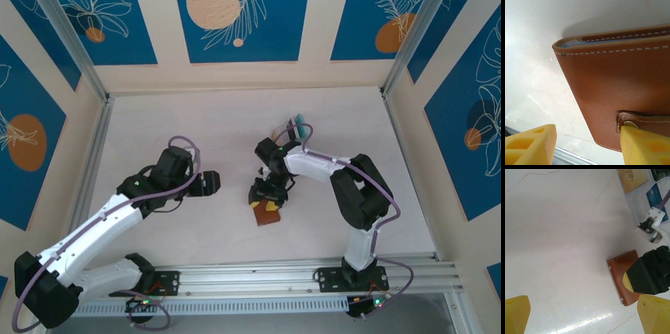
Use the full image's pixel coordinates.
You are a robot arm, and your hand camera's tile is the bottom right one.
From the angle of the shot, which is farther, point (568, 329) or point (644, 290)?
point (568, 329)

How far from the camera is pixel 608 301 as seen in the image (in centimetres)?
29.1

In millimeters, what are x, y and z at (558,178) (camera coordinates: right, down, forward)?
(-62, -157, 284)

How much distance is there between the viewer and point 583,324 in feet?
0.857

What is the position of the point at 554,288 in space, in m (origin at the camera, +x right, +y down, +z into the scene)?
(-0.061, 0.069, 0.249)

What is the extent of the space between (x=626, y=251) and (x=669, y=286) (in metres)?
0.141

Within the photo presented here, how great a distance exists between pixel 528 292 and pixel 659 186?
1.152 feet

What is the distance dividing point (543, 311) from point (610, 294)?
0.461ft

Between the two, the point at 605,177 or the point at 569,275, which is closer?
the point at 569,275

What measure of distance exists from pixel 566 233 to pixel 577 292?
121 mm

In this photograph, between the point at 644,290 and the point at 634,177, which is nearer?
the point at 644,290

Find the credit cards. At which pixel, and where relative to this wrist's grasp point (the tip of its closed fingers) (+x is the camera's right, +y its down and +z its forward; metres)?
[655,197], offset (0.160, -0.159, 0.221)

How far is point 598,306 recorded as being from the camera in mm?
279

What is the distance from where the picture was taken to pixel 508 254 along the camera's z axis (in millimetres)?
225

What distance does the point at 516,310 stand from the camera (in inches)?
2.96

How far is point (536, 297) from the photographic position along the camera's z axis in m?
0.233

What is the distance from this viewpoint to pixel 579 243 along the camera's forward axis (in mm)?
282

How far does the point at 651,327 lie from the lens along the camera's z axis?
3.08 inches
